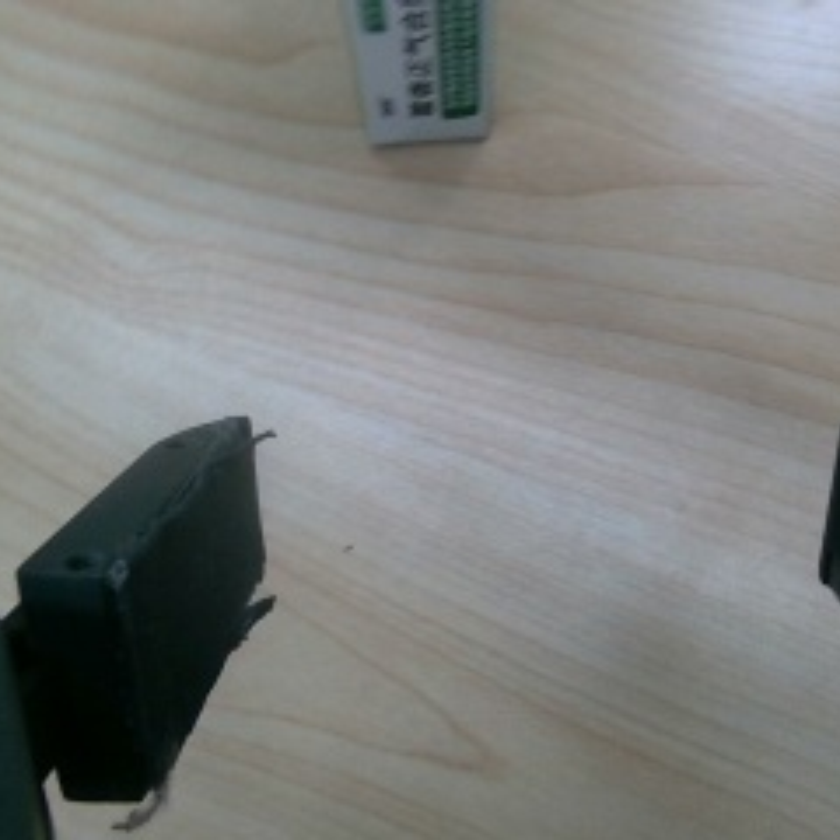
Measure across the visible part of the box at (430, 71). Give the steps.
Physical span ≈ 2.7 cm
Endpoints: (357, 74), (486, 69)
Span in the image = √((486 - 357)² + (74 - 69)²) = 129 px
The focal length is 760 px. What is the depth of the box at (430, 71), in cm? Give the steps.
Distance = focal length × physical span / span in the image = 760 × 2.7 / 129 = 15.9 cm
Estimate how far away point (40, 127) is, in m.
0.175
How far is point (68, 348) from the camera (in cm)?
15.4
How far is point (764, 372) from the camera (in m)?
0.154
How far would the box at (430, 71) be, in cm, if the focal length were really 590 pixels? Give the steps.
Distance = focal length × physical span / span in the image = 590 × 2.7 / 129 = 12.3 cm
